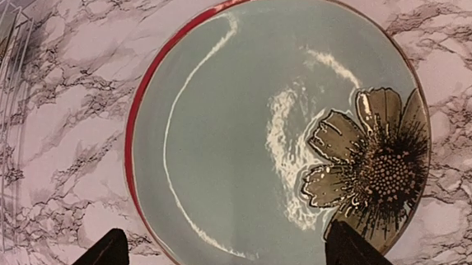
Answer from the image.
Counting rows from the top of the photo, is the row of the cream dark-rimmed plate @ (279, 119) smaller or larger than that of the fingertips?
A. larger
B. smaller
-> B
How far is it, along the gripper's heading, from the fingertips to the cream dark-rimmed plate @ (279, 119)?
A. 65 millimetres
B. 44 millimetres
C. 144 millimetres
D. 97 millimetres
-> D
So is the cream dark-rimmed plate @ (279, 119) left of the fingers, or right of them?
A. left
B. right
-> B
